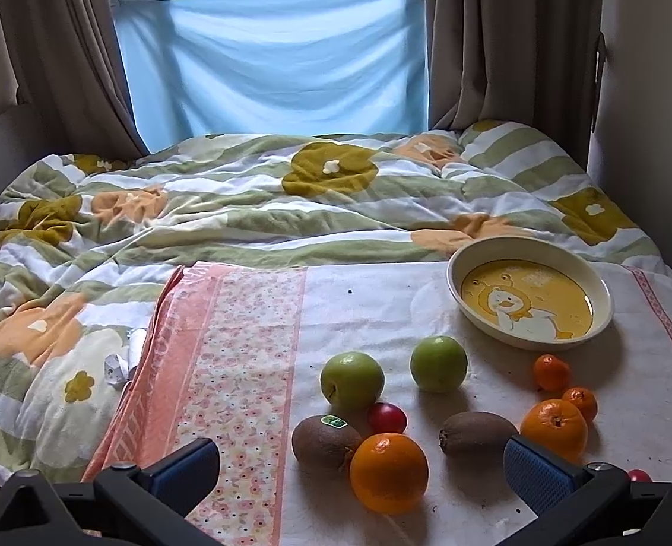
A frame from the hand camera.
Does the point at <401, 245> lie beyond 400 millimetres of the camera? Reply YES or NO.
YES
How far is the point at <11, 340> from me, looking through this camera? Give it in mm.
725 millimetres
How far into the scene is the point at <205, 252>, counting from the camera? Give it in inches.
38.9 inches
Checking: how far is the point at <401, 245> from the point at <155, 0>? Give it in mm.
1394 millimetres
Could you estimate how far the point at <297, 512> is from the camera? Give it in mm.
310 millimetres
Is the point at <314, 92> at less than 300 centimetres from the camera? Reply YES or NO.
YES
